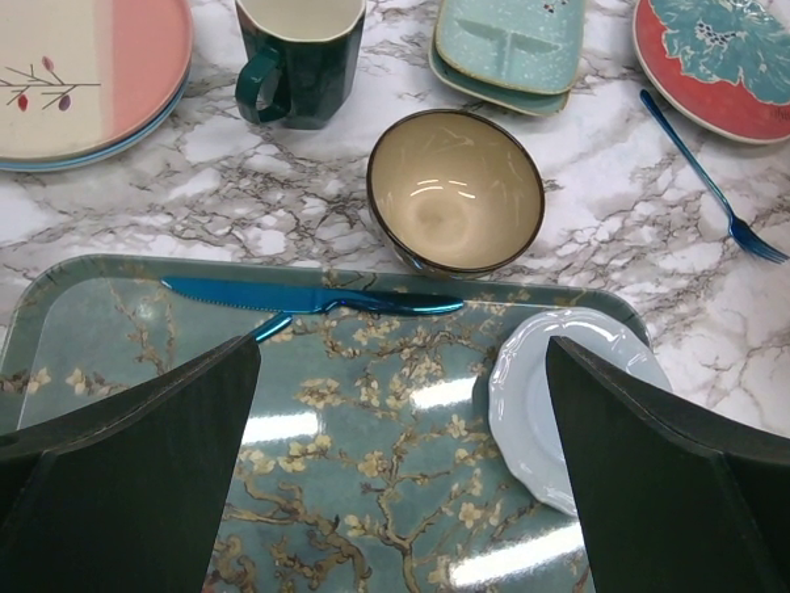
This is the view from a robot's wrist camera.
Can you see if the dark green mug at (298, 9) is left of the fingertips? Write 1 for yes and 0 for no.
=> 1
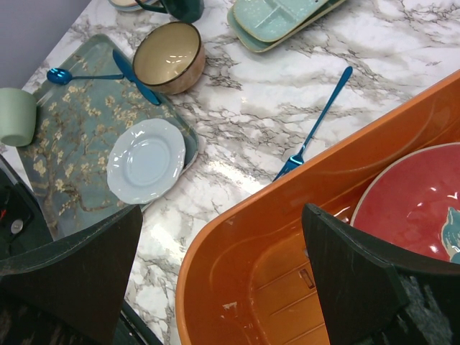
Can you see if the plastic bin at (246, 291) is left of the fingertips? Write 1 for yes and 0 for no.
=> 0
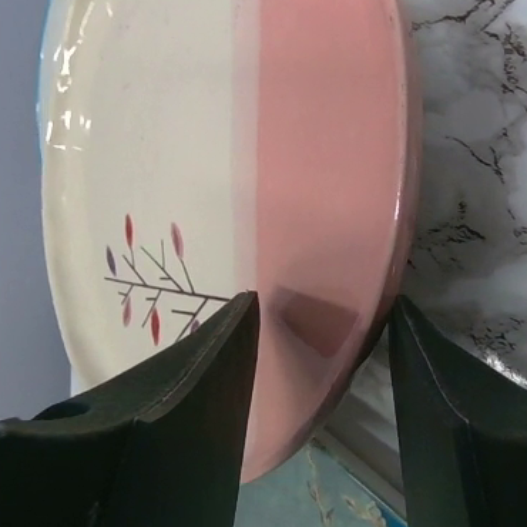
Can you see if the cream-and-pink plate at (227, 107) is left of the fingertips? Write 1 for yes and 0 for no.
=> 1
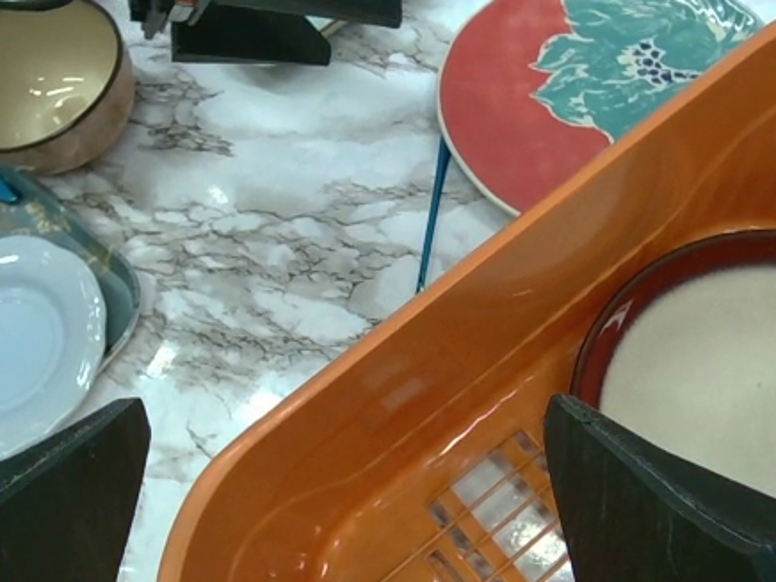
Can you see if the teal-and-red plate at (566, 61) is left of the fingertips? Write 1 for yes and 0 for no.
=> 0
